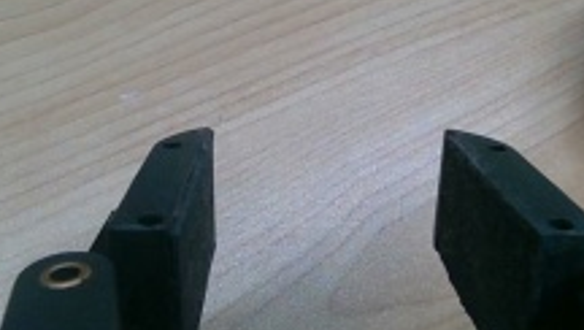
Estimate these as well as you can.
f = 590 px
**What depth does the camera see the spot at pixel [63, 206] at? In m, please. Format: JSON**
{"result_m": 0.134}

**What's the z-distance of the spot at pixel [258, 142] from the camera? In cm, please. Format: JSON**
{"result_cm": 15.0}

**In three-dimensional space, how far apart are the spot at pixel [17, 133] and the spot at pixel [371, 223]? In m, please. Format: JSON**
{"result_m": 0.090}

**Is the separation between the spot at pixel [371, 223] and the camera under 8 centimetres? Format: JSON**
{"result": false}

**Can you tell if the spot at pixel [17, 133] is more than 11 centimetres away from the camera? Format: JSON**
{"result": true}

